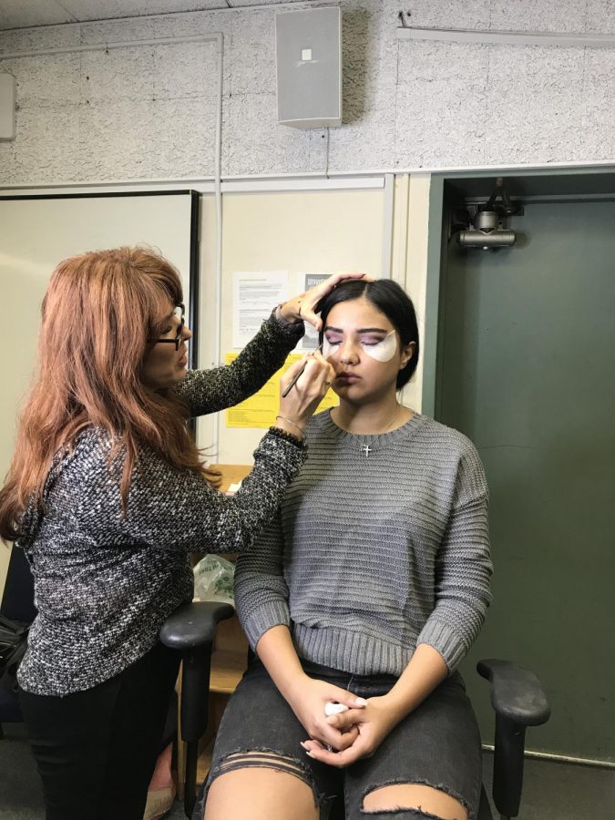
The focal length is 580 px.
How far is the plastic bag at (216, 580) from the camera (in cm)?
185.1
